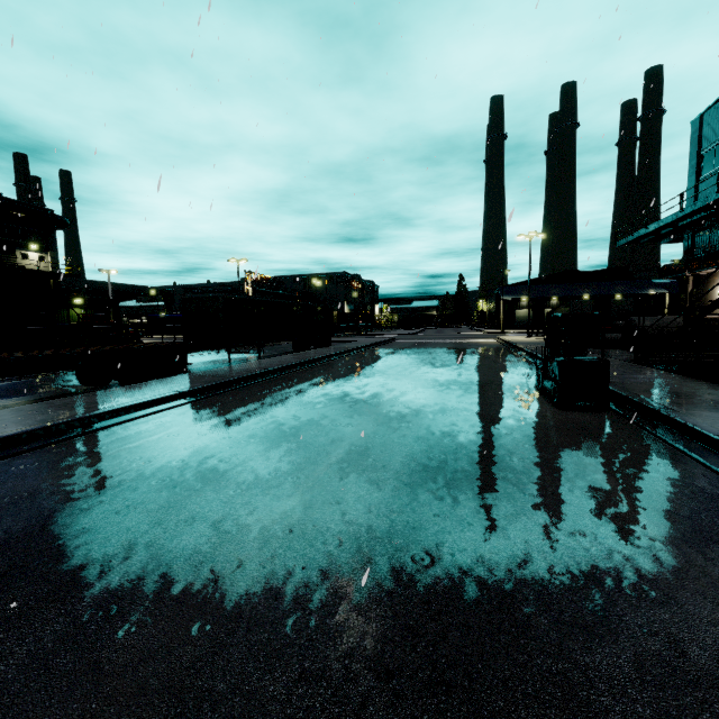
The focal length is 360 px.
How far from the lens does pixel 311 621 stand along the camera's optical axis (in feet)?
8.42

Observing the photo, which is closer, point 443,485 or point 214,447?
point 443,485

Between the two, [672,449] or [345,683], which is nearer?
[345,683]

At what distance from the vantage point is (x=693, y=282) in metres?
24.4

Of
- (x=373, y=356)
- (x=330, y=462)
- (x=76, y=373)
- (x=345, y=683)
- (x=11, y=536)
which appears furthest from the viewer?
(x=373, y=356)

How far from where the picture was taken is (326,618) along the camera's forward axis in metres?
2.59

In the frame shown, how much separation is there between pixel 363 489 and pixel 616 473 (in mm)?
3447

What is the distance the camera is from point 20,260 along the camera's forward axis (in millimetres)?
36562

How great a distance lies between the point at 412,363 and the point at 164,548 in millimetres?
15698

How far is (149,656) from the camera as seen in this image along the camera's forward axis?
2.32 meters

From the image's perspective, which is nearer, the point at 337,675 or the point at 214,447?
the point at 337,675

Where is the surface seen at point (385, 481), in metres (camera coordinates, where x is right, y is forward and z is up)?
(0.35, 4.80, -1.63)

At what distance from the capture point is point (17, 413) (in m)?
8.06

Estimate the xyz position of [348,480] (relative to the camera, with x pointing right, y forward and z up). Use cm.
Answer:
(-14, 487, -164)

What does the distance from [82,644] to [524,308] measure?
72.6 metres

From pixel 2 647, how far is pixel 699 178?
118 feet

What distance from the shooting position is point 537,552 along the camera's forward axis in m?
3.27

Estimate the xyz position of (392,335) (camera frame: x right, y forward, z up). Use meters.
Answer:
(5.42, 58.75, 3.95)

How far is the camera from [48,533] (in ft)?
12.4

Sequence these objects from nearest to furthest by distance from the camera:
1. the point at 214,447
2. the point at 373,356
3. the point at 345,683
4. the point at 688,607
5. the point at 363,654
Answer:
the point at 345,683 < the point at 363,654 < the point at 688,607 < the point at 214,447 < the point at 373,356

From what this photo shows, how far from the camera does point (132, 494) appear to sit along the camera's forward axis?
4590 mm

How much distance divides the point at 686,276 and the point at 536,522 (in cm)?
3004

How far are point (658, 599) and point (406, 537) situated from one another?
6.49 ft
